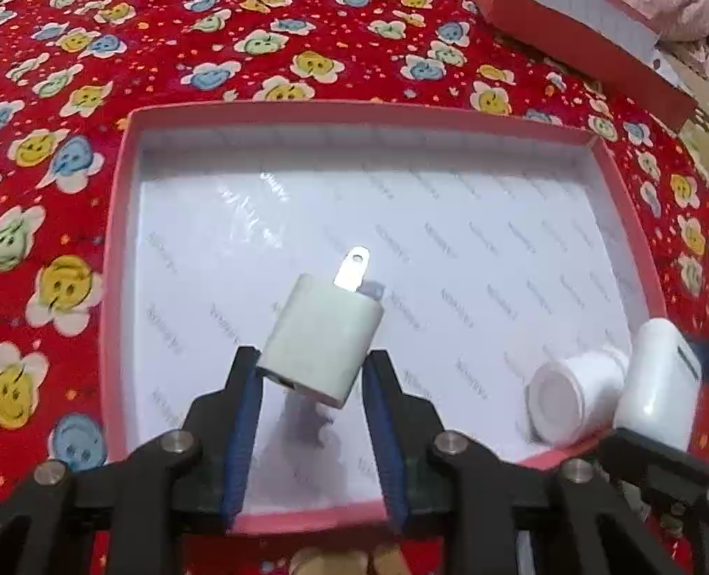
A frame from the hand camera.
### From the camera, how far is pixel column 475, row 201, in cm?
22.7 centimeters

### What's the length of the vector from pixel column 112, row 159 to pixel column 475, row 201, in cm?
19.8 centimeters

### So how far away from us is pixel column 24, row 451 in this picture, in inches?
5.1 inches

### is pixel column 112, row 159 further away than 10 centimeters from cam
Yes

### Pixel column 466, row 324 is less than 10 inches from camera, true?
Yes

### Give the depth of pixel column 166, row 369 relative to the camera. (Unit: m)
0.158 meters

